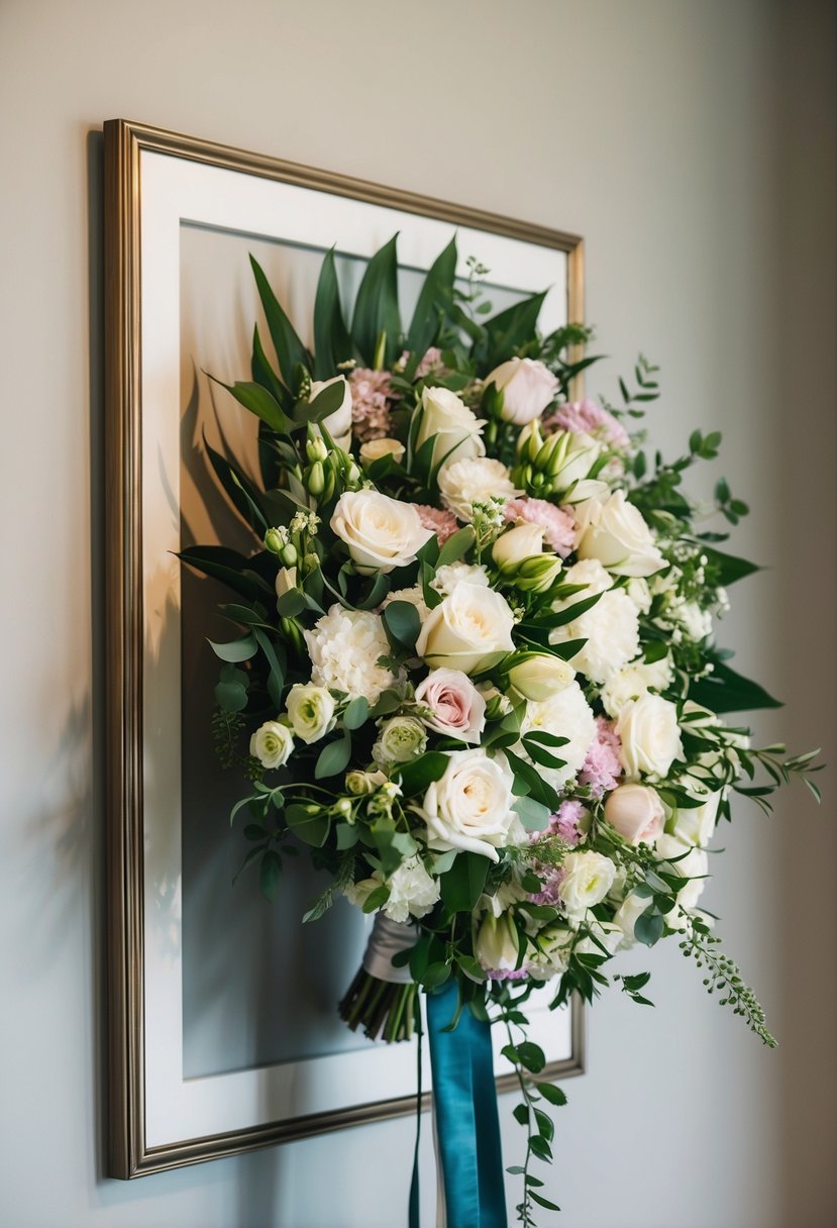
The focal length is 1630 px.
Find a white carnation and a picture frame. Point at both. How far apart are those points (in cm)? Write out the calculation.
White carnation: at (562, 726), depth: about 101.6 cm
Picture frame: at (148, 620), depth: about 109.1 cm
Offset across the image: about 27.7 cm
Depth offset = 109.1 - 101.6 = 7.5 cm
Straight-line distance = sqrt(offset across the image^2 + depth offset^2) = sqrt(27.7^2 + 7.5^2) = 28.7 cm
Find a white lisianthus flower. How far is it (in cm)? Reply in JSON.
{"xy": [599, 624], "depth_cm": 105.9}
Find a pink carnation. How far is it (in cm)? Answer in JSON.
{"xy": [603, 760], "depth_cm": 105.2}
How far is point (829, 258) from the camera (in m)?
1.50
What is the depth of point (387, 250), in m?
1.17
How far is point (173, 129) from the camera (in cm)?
111.9
